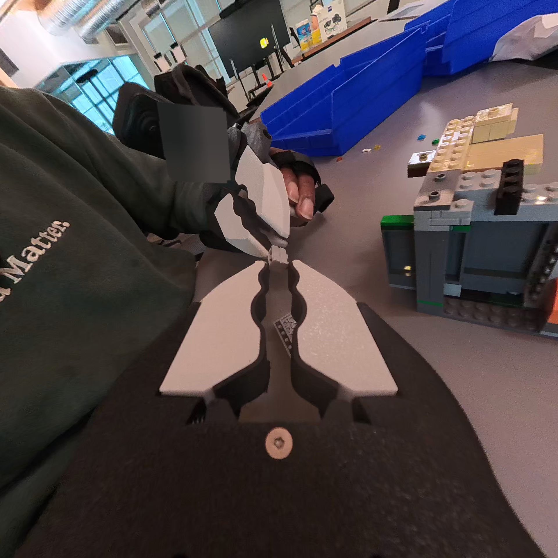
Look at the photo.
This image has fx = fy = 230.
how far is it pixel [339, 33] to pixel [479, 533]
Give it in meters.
approximately 3.15 m
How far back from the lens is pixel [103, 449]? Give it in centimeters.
approximately 5 cm
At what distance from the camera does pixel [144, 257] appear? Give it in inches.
approximately 11 in
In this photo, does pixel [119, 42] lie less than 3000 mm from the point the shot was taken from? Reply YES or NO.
NO
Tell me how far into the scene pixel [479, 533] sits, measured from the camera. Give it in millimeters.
approximately 39 mm
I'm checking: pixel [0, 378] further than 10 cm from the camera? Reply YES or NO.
YES
